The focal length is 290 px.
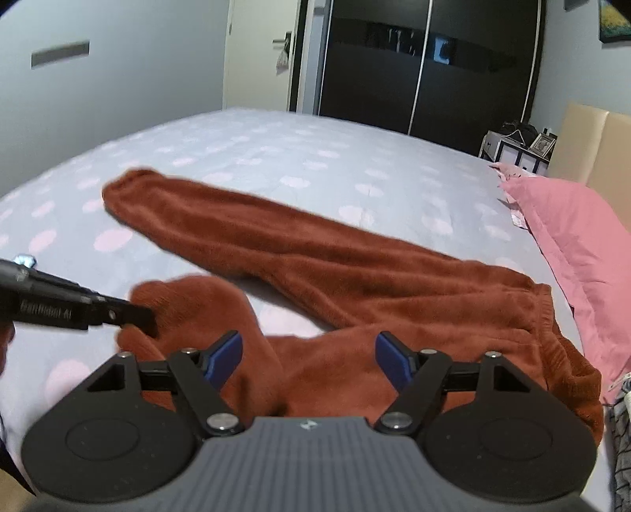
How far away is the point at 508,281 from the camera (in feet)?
1.31

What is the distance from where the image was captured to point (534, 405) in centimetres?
5.2

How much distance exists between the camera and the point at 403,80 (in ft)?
6.25

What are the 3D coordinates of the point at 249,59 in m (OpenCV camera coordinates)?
(-0.545, -1.812, 2.099)

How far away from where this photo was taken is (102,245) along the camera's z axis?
39.4cm

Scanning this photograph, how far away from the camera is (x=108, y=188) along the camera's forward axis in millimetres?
474

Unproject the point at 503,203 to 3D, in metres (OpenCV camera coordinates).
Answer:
(0.610, -0.196, 0.781)

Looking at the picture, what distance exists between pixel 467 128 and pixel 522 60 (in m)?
0.81

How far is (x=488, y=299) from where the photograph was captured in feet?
1.09

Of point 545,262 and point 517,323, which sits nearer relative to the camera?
point 517,323

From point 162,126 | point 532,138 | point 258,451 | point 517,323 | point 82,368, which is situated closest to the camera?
point 258,451

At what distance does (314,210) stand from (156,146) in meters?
0.67

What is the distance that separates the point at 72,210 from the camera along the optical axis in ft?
1.55

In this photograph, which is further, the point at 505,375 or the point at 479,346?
the point at 479,346

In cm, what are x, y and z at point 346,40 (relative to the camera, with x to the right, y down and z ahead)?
(28.6, -182.5, 187.5)

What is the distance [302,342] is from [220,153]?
707mm

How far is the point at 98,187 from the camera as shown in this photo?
56.7 cm

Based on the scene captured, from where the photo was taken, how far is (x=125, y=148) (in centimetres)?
82.9

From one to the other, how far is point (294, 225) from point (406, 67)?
2148 mm

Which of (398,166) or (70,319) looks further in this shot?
(398,166)

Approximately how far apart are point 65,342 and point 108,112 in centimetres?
194.3

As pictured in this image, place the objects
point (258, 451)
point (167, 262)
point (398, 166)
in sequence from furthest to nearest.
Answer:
point (398, 166) → point (167, 262) → point (258, 451)

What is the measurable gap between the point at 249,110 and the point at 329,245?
56.96 inches
